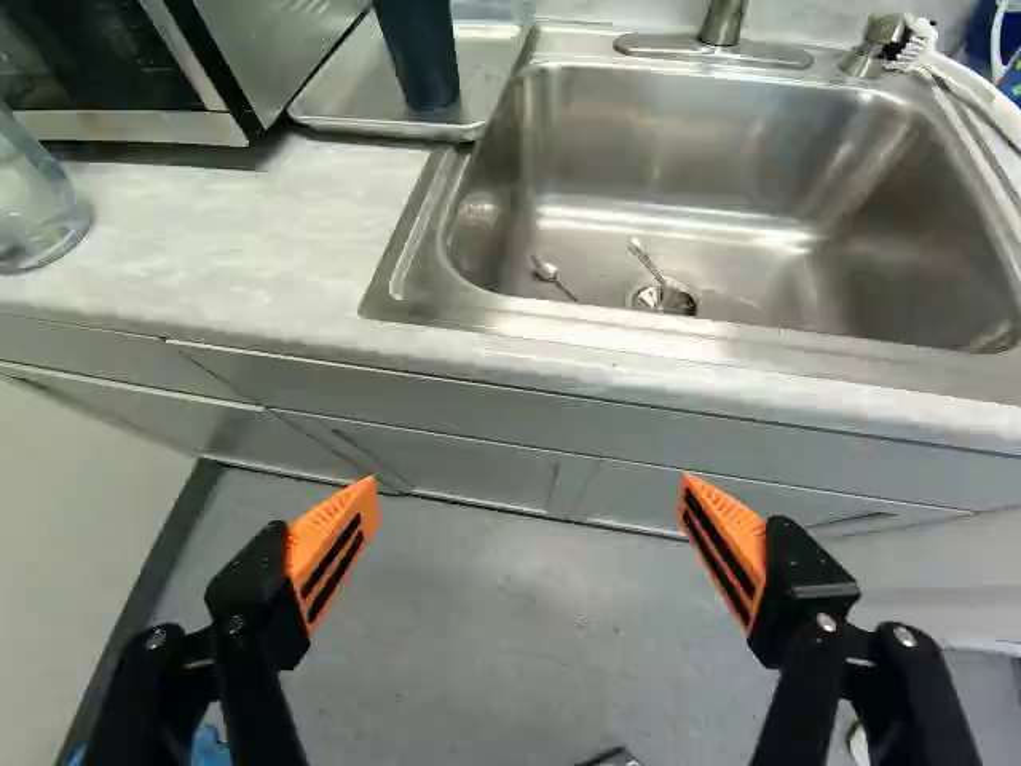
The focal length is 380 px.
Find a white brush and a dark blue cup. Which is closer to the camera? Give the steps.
White brush: pixel (919, 56), depth ≈ 43.7 cm
Dark blue cup: pixel (417, 24), depth ≈ 36.9 cm
Comparison: 36.9 < 43.7
Answer: dark blue cup
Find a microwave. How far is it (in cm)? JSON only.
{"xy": [136, 80], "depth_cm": 32.9}
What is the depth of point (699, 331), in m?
0.307
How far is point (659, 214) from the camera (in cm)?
62.2
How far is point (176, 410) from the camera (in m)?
0.603
